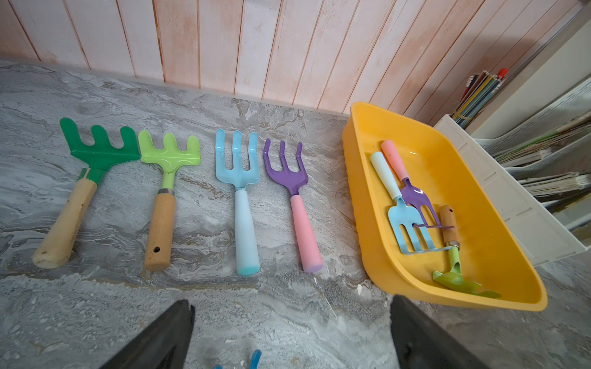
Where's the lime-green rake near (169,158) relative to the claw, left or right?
left
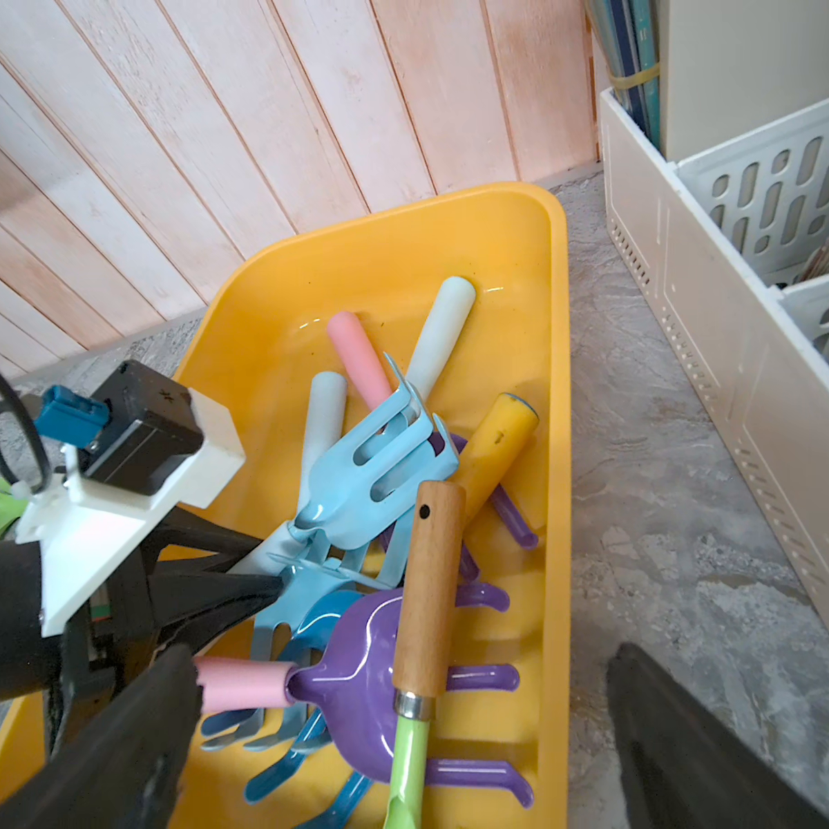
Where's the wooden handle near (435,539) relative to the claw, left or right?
right
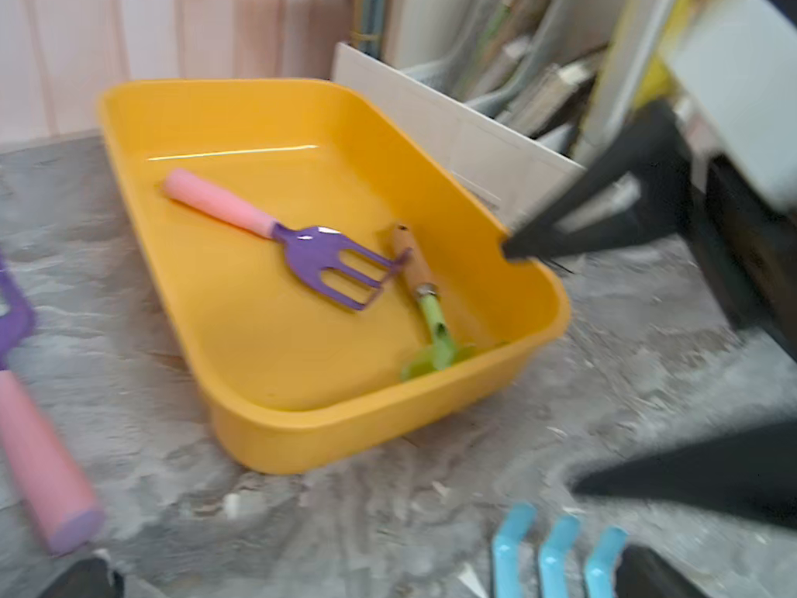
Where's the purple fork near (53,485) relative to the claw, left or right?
left
